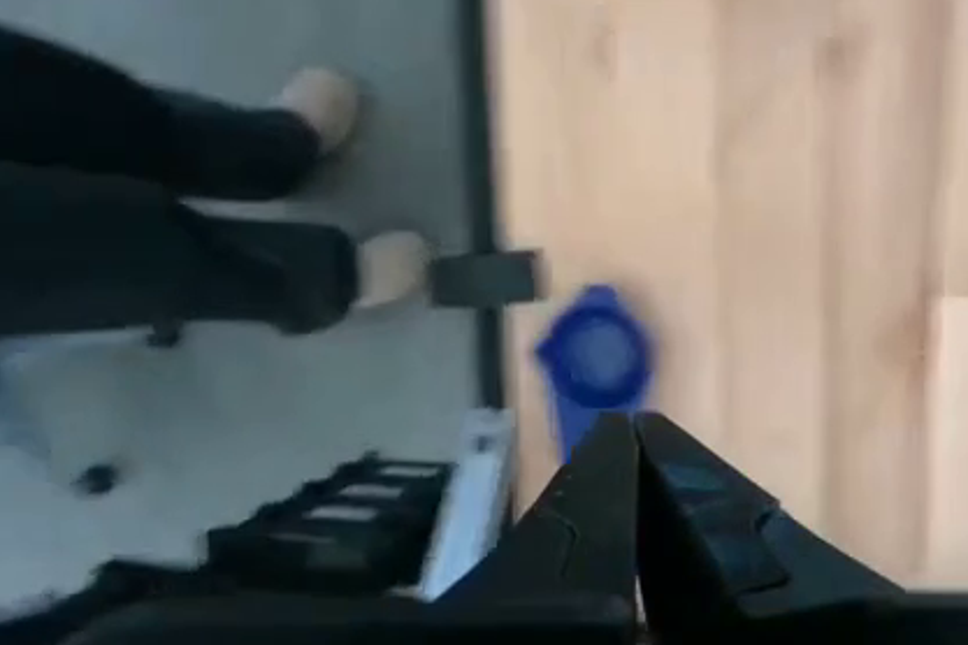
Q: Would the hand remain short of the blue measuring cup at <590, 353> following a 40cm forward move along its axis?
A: no
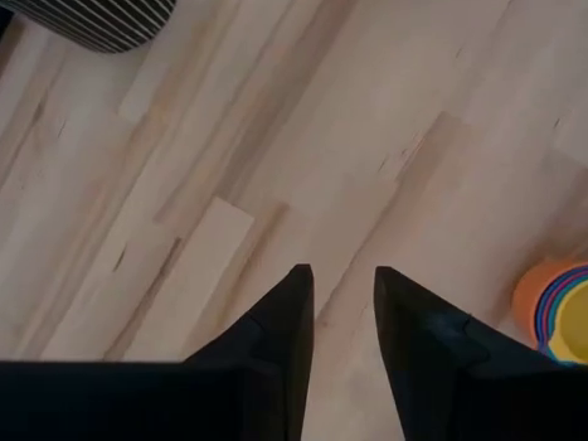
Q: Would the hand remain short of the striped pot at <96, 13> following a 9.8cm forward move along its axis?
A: yes
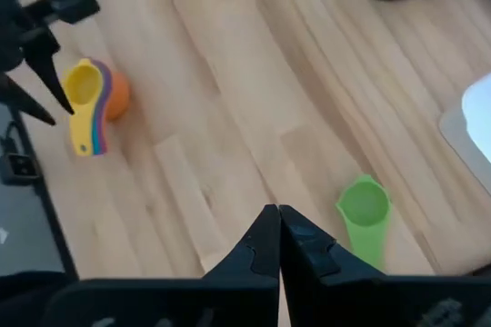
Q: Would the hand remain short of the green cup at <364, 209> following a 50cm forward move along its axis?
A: no
